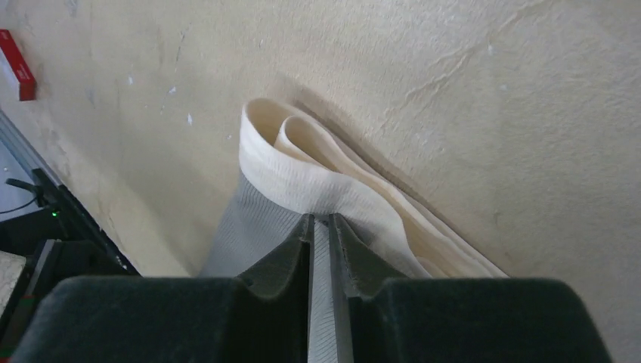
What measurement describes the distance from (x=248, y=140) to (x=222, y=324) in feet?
0.385

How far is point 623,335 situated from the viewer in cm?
10.1

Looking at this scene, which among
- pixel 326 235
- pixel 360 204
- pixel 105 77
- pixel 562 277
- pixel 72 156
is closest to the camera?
pixel 562 277

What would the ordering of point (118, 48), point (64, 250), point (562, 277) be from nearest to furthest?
point (562, 277)
point (64, 250)
point (118, 48)

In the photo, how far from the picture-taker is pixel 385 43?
0.380 ft

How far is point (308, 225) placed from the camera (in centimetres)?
12.6

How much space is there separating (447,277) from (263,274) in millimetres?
85

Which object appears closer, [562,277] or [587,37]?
[587,37]

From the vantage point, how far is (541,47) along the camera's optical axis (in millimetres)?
90

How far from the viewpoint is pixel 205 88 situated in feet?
0.607

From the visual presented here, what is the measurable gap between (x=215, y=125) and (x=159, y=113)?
0.063 meters

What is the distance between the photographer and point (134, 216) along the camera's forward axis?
12.39 inches

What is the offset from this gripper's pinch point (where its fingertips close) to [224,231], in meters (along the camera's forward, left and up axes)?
(0.070, 0.067, -0.015)

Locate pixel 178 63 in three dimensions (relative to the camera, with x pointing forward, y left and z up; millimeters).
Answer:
(193, 87, 73)

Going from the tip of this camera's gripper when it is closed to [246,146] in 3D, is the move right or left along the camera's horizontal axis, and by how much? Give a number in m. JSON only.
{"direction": "left", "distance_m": 0.034}

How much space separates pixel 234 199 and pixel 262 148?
7.3 centimetres

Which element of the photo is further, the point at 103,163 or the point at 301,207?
the point at 103,163

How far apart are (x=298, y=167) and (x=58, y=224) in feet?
1.458

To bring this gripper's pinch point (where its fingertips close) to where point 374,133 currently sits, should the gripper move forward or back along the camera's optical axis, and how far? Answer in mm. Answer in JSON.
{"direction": "back", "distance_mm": 19}

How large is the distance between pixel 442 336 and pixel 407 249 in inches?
4.02

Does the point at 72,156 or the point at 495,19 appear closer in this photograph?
the point at 495,19

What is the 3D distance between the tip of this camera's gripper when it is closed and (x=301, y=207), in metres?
0.011

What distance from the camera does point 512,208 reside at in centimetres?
10.9

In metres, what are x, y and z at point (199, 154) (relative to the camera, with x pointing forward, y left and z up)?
(0.211, 0.082, 0.021)

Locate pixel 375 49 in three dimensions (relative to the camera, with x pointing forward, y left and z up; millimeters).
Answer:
(119, -18, 50)

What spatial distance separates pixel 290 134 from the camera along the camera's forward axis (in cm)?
14.1

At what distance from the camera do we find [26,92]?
369 millimetres
